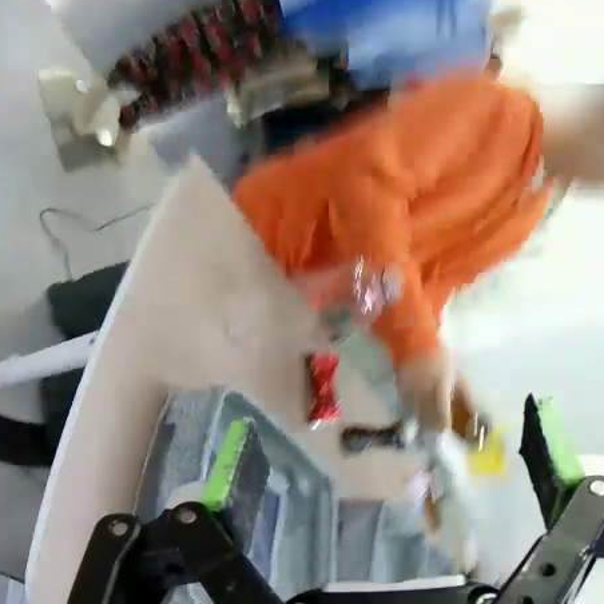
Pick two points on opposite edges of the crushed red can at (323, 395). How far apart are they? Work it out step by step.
True size ≈ 12.0 cm
Endpoints: (322, 352), (324, 424)
Size in pixels = √((324 - 322)² + (424 - 352)²) = 72 px
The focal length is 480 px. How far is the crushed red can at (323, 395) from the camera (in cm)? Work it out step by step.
Distance = focal length × true size / size in pixels = 480 × 12.0 / 72 = 80.0 cm
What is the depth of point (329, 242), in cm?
82.8
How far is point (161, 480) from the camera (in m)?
0.393
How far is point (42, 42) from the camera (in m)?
1.160
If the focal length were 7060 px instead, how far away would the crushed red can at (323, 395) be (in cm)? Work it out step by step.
Distance = focal length × true size / size in pixels = 7060 × 12.0 / 72 = 1176.7 cm
